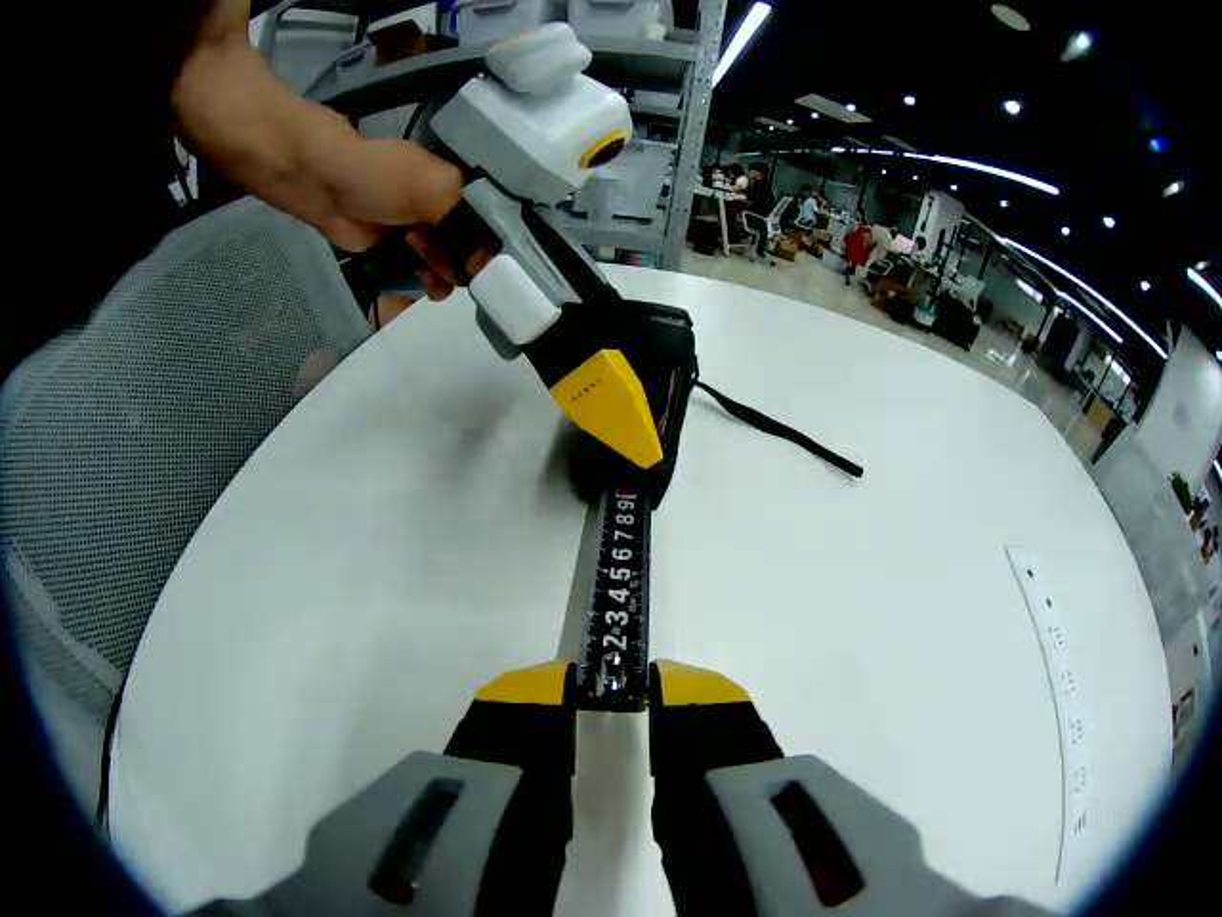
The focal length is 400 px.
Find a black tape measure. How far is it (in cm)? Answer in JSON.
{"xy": [613, 663], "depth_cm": 11.8}
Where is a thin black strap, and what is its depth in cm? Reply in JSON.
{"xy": [736, 409], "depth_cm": 26.9}
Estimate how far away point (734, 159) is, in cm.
403.2
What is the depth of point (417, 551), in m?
0.169
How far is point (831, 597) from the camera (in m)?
0.174
